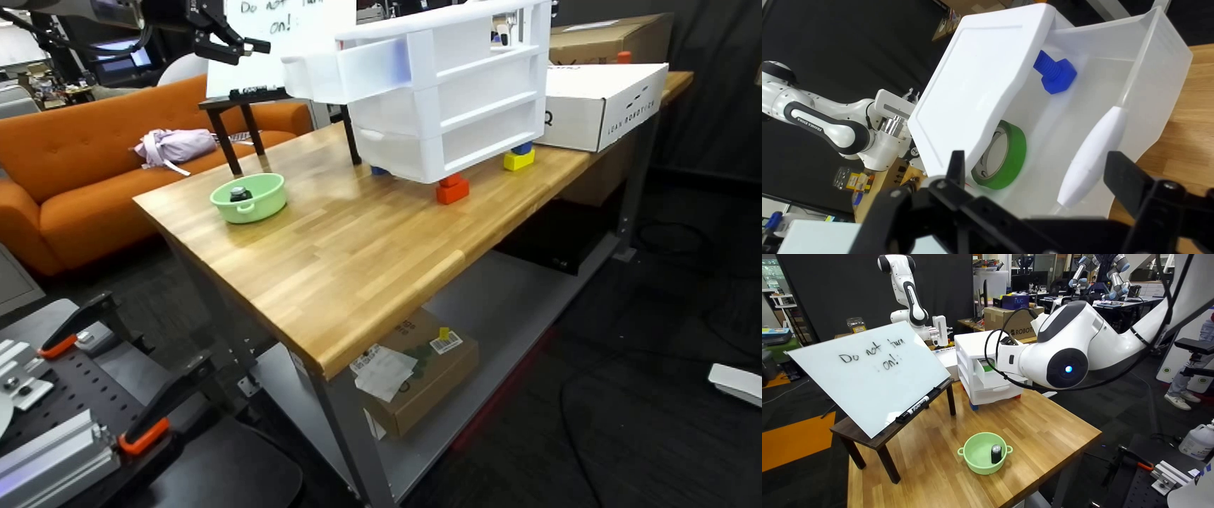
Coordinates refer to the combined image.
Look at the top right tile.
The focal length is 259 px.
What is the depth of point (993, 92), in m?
0.342
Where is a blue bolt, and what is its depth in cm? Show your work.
Pixel: (1059, 75)
Edges: (1046, 90), (1059, 60)
Apparent size = √((1059 − 1046)² + (90 − 60)²) = 33 px
Actual size ≈ 4.3 cm
Depth = focal length × actual size / apparent size = 259 × 4.3 / 33 = 33.7 cm
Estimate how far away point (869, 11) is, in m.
1.926
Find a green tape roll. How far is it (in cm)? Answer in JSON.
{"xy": [1014, 156], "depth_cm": 35.5}
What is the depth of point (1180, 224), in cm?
8.6
